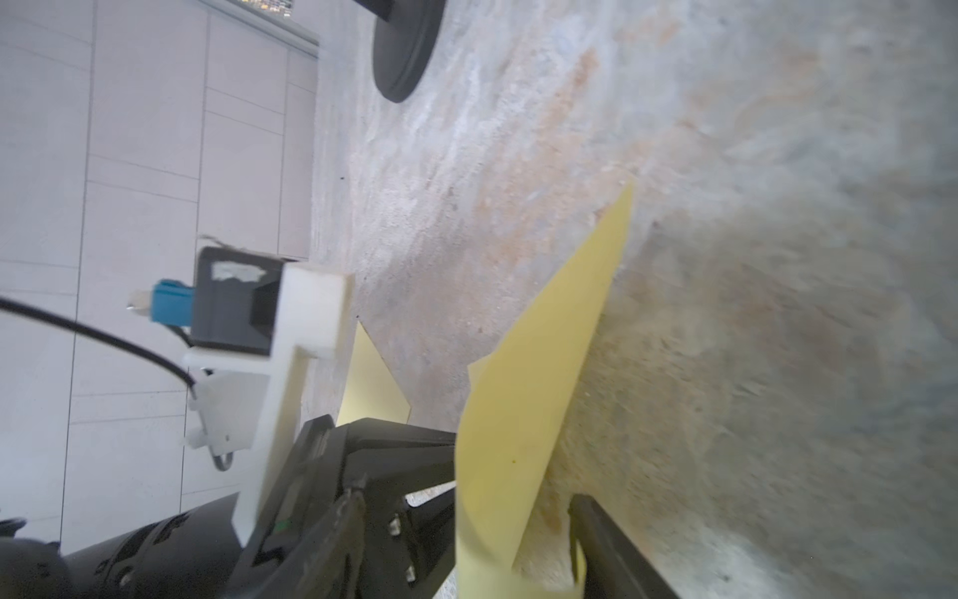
[request] Estimate the straight-line distance from the gripper tips to the yellow paper at pixel (x=374, y=398).
[reply] approx. 24.9 centimetres
